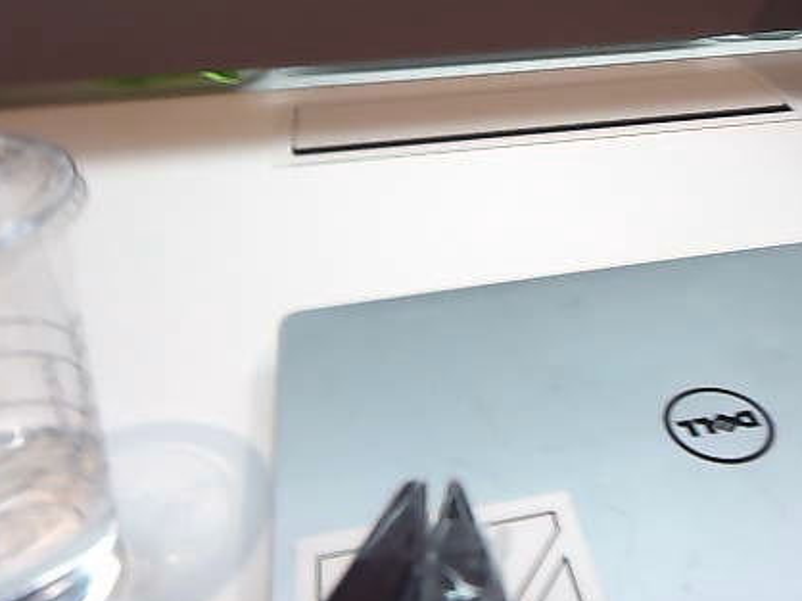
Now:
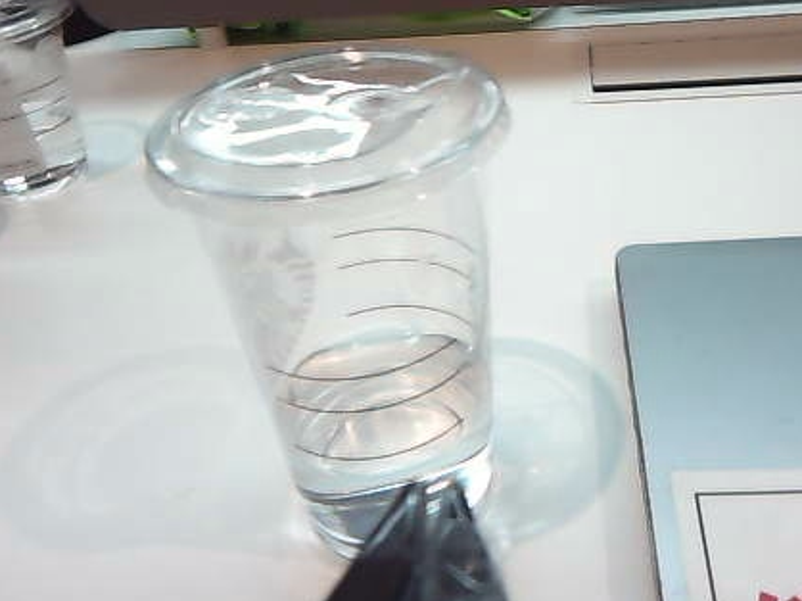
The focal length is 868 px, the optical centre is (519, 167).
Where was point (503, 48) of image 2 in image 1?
[204, 113]
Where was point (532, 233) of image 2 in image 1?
[208, 306]
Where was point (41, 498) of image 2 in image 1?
out of view
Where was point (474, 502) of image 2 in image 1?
[102, 600]
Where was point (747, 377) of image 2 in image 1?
[387, 432]
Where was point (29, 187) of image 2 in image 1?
out of view
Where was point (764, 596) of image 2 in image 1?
out of view
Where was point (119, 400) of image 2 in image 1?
out of view
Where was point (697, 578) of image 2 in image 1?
out of view
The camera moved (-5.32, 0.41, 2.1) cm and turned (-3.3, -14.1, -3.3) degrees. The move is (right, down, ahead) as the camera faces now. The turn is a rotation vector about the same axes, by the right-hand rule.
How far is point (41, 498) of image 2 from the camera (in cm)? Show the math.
Same point in image 1: out of view, so can't triangulate
Depth by eye ≈ 30.7 cm
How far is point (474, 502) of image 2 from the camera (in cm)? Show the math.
Same point in image 1: (102, 600)
Lens distortion: small
Corrected for the turn = (102, 600) rotated by (3.3, 14.1, 3.3) degrees = (328, 491)
Disparity in x = 328 − 474 = -146 px
Pixels from centre = 328 − 519 = -191 px
Depth = (focal length × move right − pixels from centre × move ahead) ÷ disparity = (868 × (-5.32) − (-191) × 2.1) ÷ (-146) = (-4617.76 − (-401.1)) ÷ (-146) = -4216.66 ÷ (-146) = 28.9 cm
